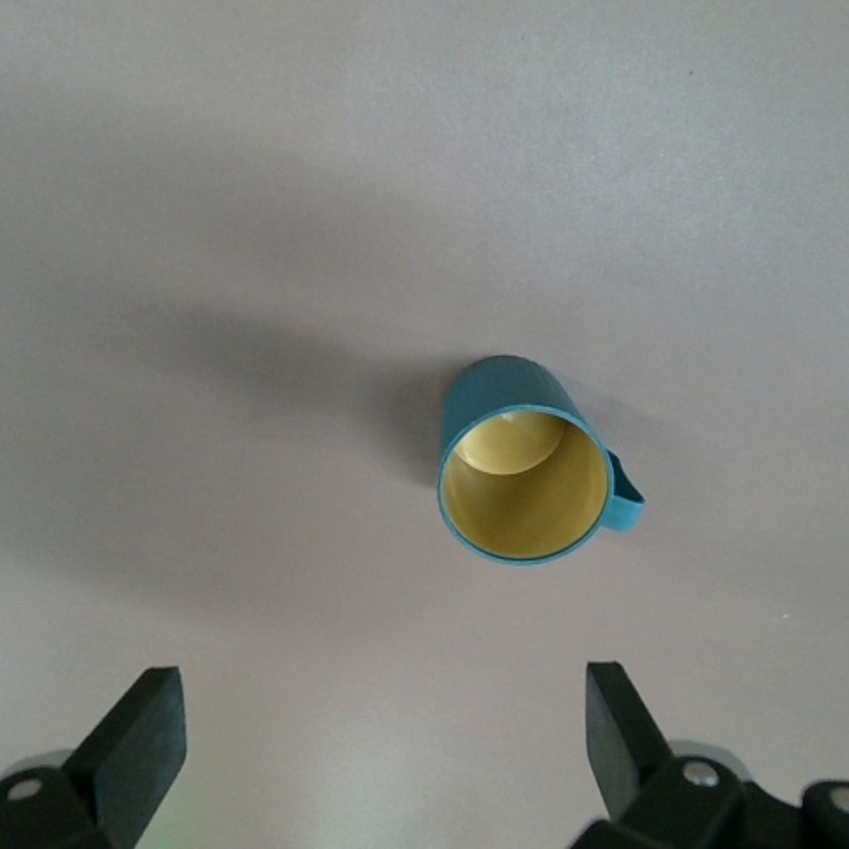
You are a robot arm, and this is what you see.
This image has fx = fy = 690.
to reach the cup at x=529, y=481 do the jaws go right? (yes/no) Yes.
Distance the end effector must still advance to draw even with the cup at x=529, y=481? About 9.0 inches.
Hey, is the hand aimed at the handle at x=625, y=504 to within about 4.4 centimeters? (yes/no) No.
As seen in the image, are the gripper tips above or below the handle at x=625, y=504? Below.
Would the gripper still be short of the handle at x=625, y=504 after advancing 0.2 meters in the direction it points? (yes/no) No.
